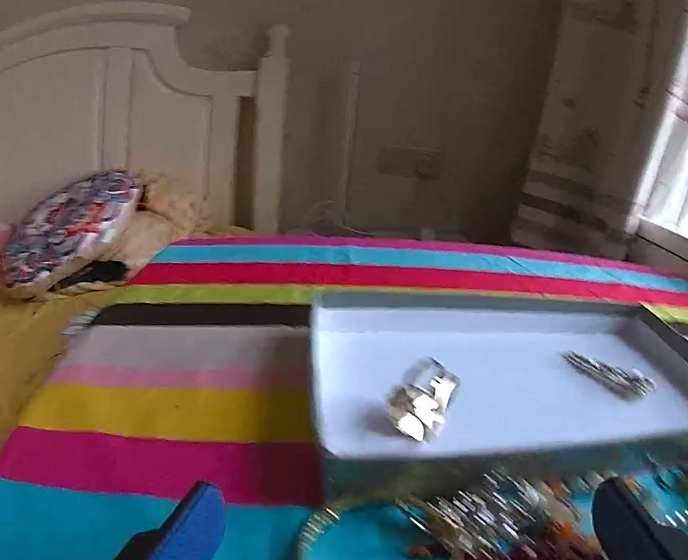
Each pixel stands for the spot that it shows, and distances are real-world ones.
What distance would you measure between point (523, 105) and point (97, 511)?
1.26m

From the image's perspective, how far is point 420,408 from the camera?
21.1cm

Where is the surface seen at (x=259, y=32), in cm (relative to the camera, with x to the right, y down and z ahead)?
(-23.4, -64.1, 101.4)

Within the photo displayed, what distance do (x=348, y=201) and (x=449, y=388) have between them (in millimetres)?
994

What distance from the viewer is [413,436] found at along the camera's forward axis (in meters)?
0.21

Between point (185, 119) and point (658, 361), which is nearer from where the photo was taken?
point (658, 361)

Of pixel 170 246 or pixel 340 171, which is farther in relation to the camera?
pixel 340 171

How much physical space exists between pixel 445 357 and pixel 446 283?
160 millimetres

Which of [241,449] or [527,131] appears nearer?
[241,449]

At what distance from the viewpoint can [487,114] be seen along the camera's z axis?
111.4 centimetres

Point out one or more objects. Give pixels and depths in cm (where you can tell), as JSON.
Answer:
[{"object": "white headboard", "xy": [72, 123], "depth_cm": 102.5}, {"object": "flower brooch", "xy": [611, 382], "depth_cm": 26.8}, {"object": "white-lined tray", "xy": [520, 382], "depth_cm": 26.8}, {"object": "gold ring ornament", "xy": [423, 396]}]

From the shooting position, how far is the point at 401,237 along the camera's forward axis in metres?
1.17

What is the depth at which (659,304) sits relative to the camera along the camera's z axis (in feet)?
1.46

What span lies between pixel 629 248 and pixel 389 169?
635mm

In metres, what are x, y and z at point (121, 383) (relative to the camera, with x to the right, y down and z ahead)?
(-0.144, 0.059, 0.255)

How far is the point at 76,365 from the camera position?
27.2 cm

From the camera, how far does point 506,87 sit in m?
1.09

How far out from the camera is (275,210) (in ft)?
3.81
